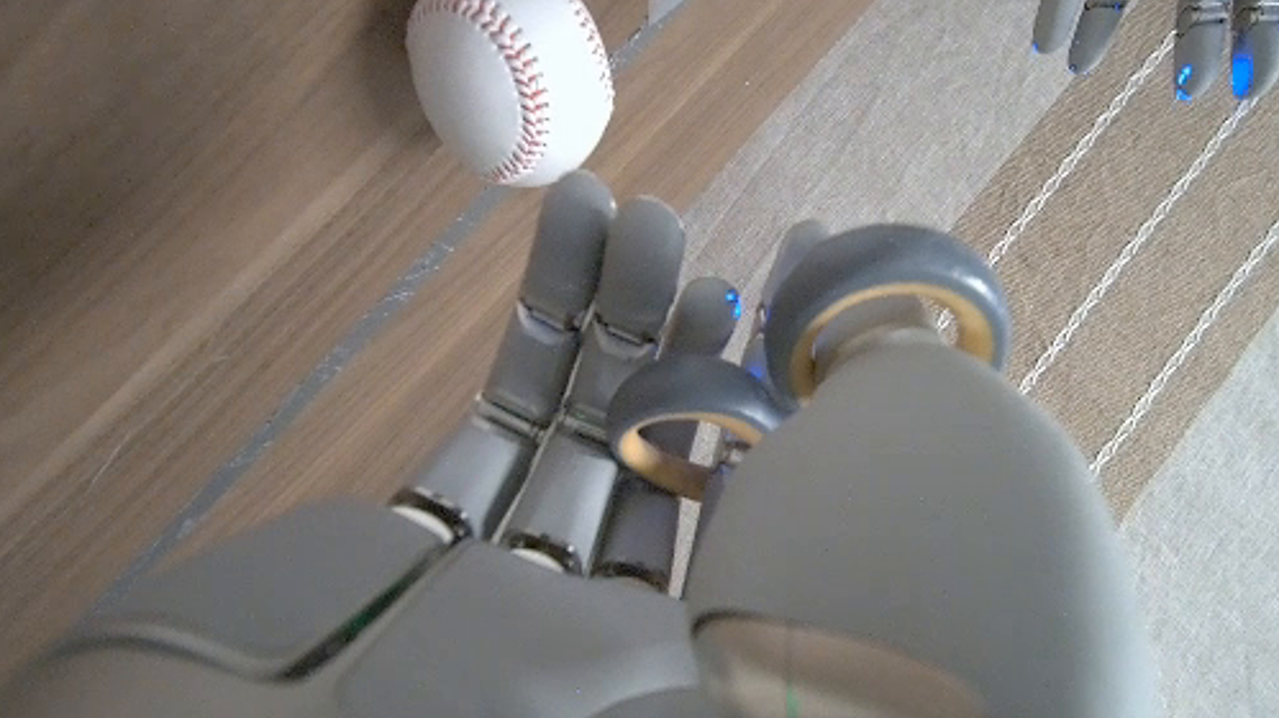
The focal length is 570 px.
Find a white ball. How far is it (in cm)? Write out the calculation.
Position in the image: (508, 60)
Opposite edges: (413, 74), (608, 74)
Size in the image = 608 - 413 = 195 px
Physical size ~ 6.6 cm
Depth = focal length * physical size / size in the image = 570 * 6.6 / 195 = 19.3 cm
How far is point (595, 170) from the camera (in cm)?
39.4
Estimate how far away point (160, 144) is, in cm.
17.4
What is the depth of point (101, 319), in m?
0.20
